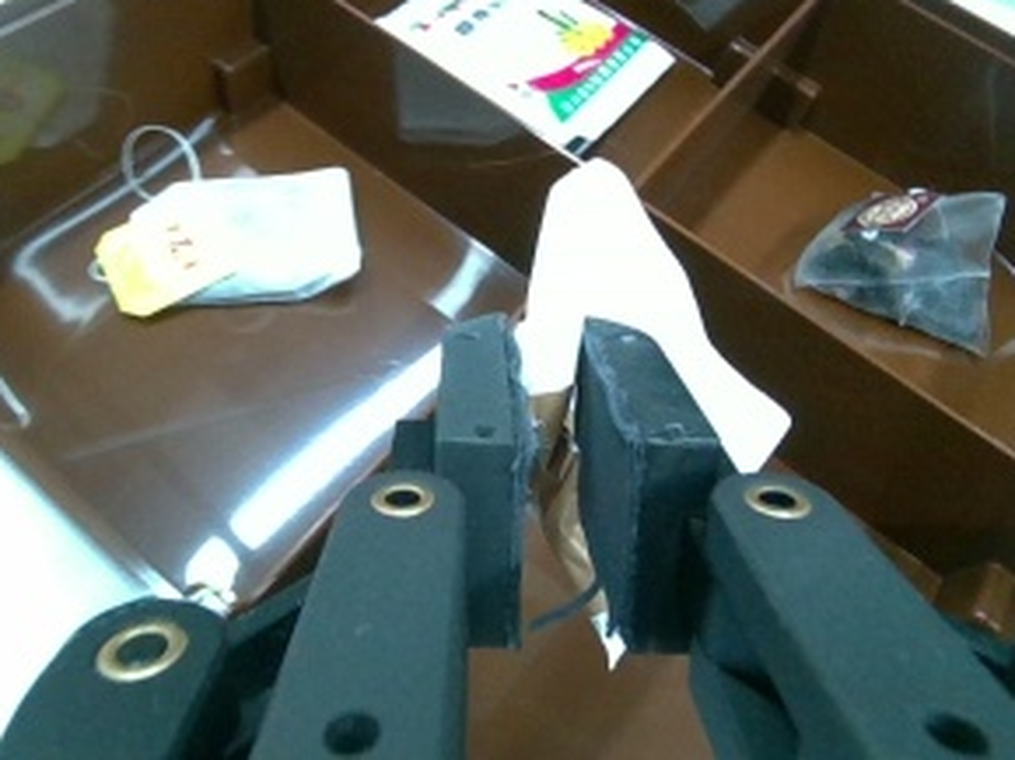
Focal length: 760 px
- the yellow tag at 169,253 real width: 3.1 centimeters
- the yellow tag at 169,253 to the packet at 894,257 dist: 20.0 centimeters
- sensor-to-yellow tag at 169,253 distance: 19.5 centimeters
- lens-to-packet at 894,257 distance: 21.7 centimeters
